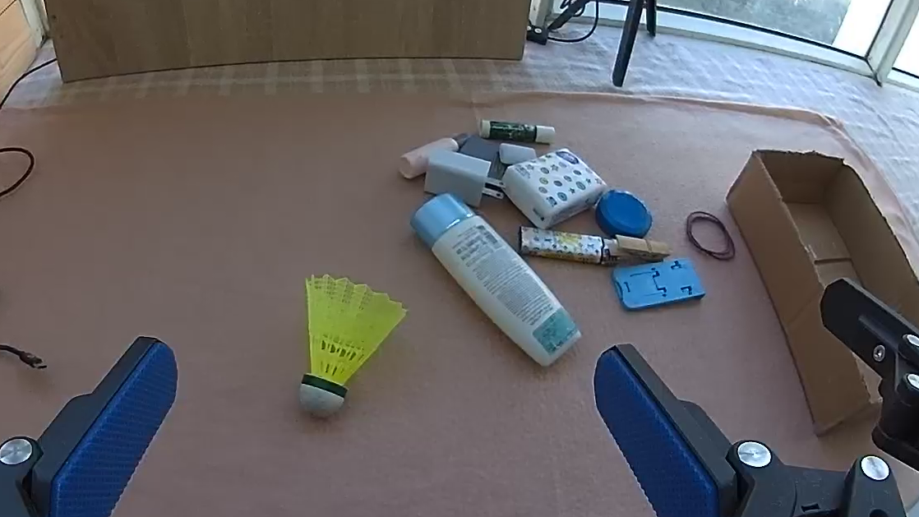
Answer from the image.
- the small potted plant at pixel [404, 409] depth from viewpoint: not found
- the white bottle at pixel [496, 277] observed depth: 13 inches
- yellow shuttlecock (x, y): [345, 347]
